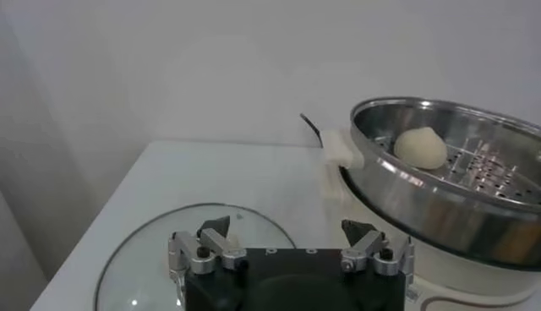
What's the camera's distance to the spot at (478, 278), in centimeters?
28.3 cm
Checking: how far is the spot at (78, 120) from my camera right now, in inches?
26.2 in
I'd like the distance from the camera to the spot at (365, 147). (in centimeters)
32.4 cm
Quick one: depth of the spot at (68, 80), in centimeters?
61.9 cm
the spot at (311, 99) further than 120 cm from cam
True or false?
false
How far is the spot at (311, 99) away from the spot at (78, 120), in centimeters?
56.5 cm
